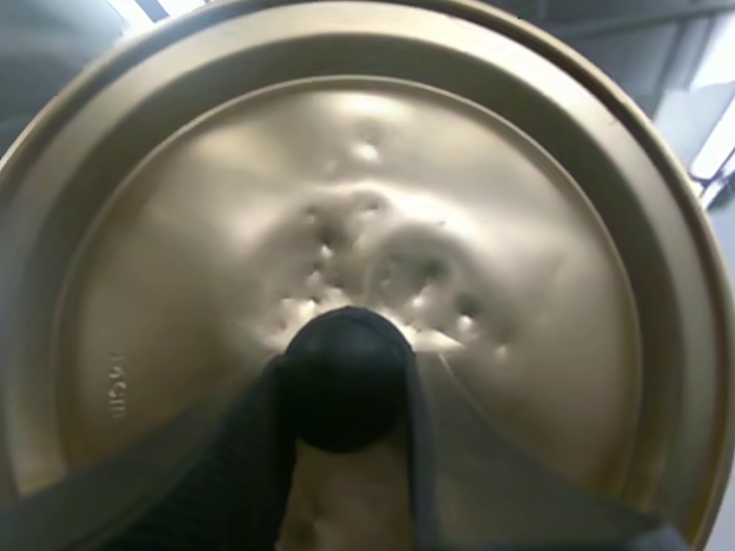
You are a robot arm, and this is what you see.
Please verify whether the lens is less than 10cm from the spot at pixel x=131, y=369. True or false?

false

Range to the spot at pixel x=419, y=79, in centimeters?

14.2cm

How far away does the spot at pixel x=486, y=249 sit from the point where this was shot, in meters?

0.141m

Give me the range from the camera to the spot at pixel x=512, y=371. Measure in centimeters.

14.1cm

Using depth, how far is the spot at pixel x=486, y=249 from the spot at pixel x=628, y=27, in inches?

75.0in

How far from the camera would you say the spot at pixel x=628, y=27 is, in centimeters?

173.7cm

